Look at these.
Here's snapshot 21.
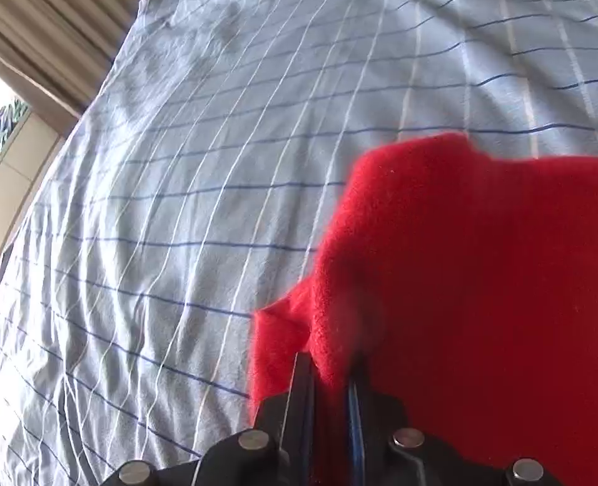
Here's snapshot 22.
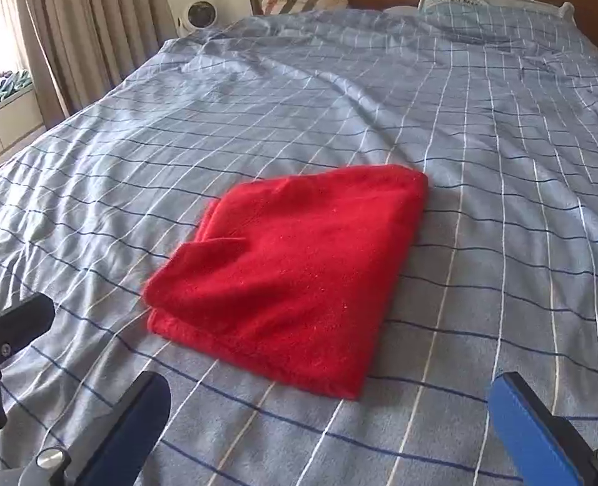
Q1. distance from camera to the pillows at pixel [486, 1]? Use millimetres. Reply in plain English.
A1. As far as I can tell, the pillows at pixel [486, 1] are 1142 mm from the camera.

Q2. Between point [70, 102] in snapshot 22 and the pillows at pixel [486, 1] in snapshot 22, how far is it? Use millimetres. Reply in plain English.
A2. Point [70, 102] in snapshot 22 lies at a distance from the pillows at pixel [486, 1] in snapshot 22 of about 1976 mm.

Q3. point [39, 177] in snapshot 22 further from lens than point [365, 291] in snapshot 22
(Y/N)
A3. Y

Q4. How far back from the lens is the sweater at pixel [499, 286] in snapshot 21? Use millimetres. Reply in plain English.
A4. The distance from the camera to the sweater at pixel [499, 286] in snapshot 21 is 132 mm.

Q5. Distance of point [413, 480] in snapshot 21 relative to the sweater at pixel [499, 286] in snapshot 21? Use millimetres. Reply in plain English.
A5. The Euclidean distance from the sweater at pixel [499, 286] in snapshot 21 to point [413, 480] in snapshot 21 measures 93 mm.

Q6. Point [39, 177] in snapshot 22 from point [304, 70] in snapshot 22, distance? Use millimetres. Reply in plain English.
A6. The direct distance between point [39, 177] in snapshot 22 and point [304, 70] in snapshot 22 works out to 616 mm.

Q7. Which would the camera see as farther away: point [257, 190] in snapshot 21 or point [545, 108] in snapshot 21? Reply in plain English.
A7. Ranking point [257, 190] in snapshot 21 and point [545, 108] in snapshot 21 by depth, the farther comes out as point [257, 190] in snapshot 21.

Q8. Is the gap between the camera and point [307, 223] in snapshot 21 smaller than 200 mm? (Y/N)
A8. N

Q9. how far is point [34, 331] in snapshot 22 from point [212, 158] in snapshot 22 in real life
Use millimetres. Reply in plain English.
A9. The distance of point [212, 158] in snapshot 22 from point [34, 331] in snapshot 22 is about 413 mm.

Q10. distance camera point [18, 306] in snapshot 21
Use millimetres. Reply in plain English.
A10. Relative to the camera, point [18, 306] in snapshot 21 sits at a depth of 486 mm.

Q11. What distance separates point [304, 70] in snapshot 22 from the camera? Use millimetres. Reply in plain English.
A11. Point [304, 70] in snapshot 22 has a depth from the camera of 838 mm.

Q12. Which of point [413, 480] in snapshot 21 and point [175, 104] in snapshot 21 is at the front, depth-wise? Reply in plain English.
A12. Of point [413, 480] in snapshot 21 and point [175, 104] in snapshot 21, nearest the camera position is point [413, 480] in snapshot 21.

